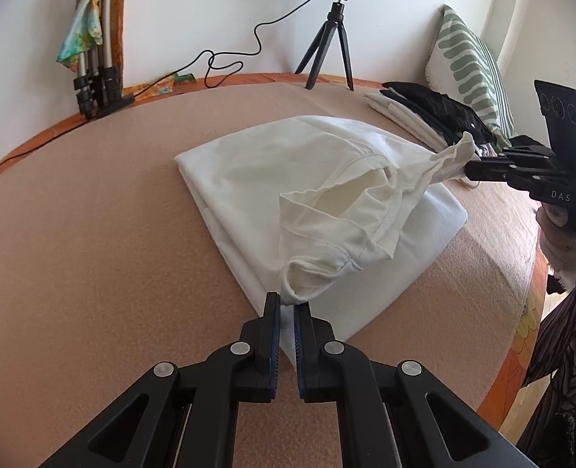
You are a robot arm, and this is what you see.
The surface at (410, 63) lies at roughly 25 inches from the camera.
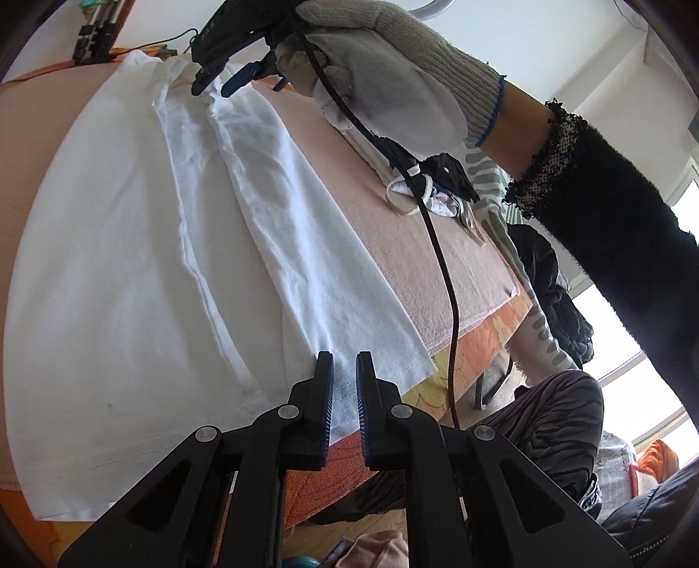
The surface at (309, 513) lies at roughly 3 inches from the camera.
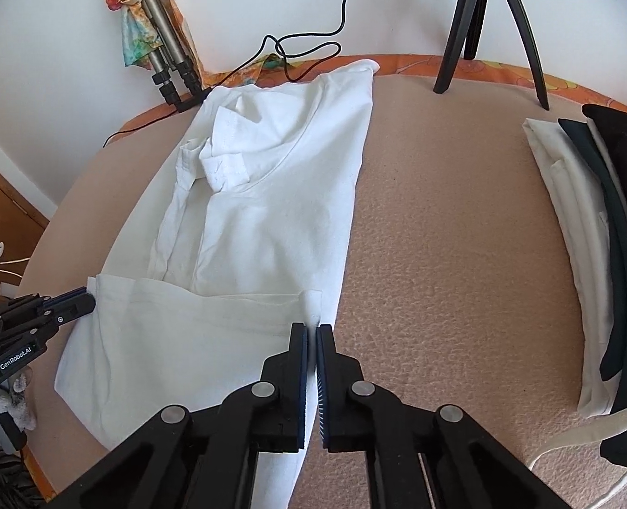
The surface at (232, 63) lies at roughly 15 inches from the camera.
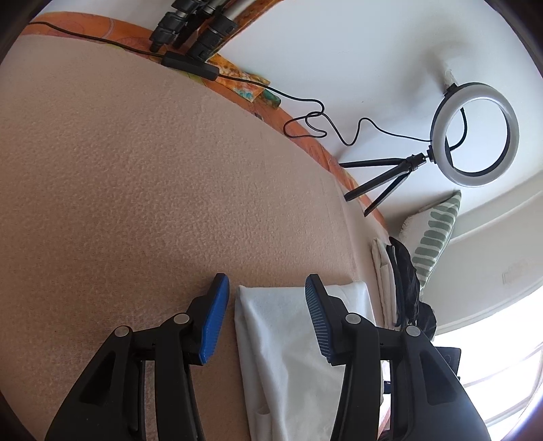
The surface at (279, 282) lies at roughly 6 inches from the camera.
